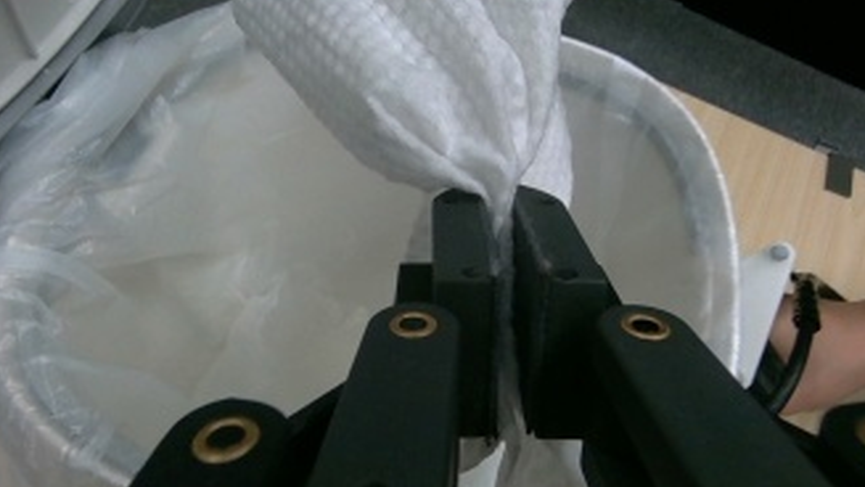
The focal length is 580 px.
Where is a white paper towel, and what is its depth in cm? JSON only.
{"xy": [400, 1], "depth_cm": 12.0}
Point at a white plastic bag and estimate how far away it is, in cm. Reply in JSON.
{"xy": [162, 279], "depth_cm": 21.4}
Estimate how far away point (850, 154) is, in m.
1.35
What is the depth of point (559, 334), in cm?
7.9
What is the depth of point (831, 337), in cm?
30.8
